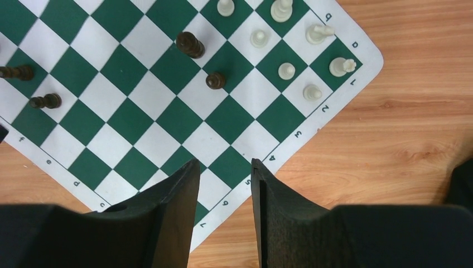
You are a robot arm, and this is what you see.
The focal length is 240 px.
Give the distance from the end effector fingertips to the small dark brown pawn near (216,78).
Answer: roughly 0.089 m
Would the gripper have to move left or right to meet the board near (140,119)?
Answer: Should be left.
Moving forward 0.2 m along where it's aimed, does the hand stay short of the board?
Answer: nope
